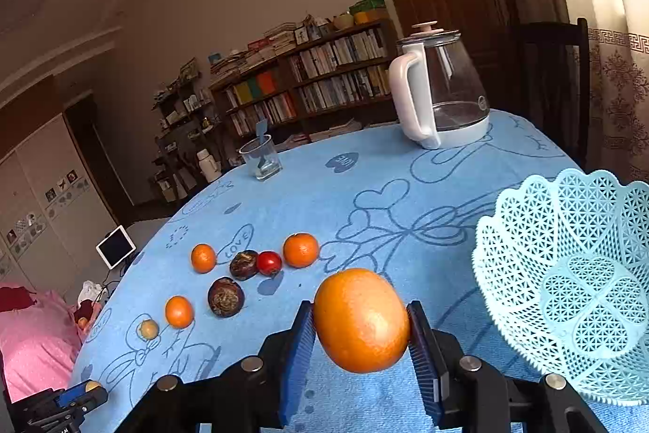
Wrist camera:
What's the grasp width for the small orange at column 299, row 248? Approx. 3.9 cm
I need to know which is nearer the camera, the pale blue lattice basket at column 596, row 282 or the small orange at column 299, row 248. The pale blue lattice basket
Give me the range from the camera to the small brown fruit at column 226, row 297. Approx. 27.6 cm
